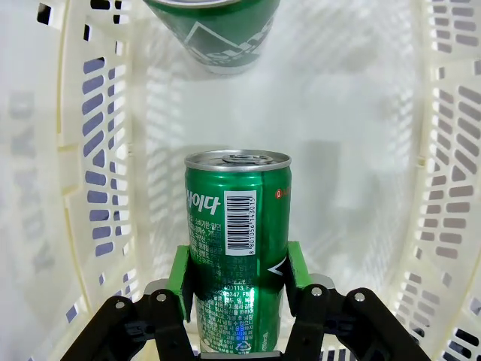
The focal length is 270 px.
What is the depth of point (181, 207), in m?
0.21
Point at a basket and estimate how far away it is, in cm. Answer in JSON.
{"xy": [363, 88], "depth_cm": 18.4}
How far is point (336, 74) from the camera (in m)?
0.18
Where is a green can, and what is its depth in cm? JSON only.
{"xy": [237, 188], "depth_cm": 11.1}
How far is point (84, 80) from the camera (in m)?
0.12
